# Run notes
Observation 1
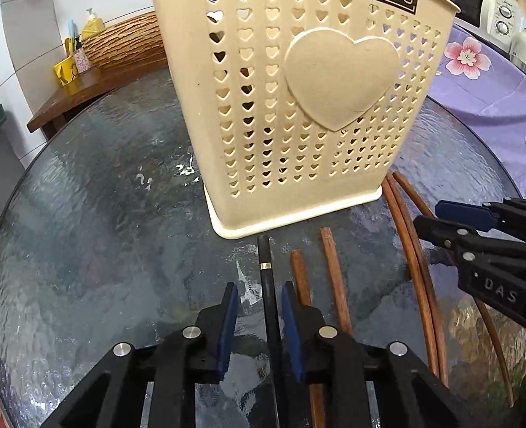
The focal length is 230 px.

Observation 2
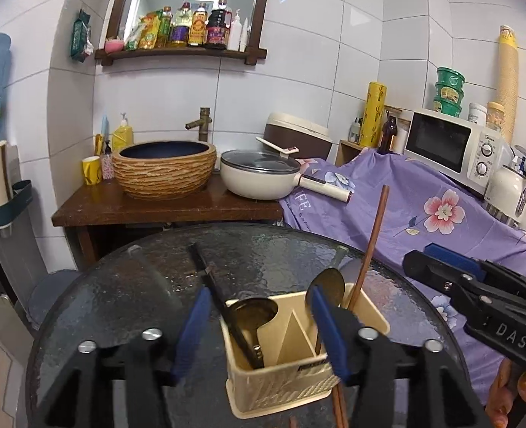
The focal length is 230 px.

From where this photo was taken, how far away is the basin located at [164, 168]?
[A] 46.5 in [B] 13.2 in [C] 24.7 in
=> C
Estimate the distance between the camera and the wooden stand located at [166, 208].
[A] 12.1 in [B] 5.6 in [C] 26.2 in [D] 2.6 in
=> C
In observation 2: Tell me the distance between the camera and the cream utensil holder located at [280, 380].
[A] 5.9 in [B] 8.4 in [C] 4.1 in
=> A
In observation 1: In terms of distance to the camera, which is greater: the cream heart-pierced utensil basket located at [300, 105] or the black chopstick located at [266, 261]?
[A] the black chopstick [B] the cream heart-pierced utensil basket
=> A
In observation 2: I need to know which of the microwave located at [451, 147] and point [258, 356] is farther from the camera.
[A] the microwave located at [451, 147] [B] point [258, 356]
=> A
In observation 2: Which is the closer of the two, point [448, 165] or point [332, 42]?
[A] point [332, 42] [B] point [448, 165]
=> B
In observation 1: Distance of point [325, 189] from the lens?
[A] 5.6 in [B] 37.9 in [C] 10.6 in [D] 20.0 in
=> A
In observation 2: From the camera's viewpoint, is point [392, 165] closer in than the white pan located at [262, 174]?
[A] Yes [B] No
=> B
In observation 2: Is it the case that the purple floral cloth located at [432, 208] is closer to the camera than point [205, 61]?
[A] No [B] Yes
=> B
